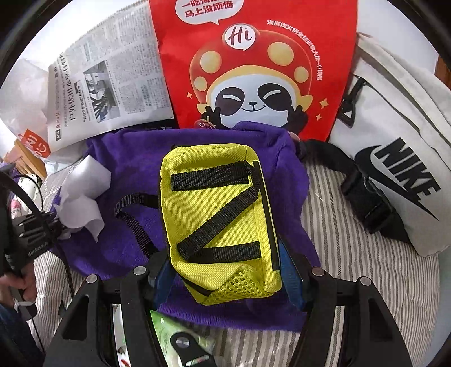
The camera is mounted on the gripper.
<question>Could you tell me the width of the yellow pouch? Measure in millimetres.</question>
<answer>64</answer>
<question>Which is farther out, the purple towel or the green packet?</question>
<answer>purple towel</answer>
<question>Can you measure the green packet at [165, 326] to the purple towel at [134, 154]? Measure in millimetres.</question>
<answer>242</answer>
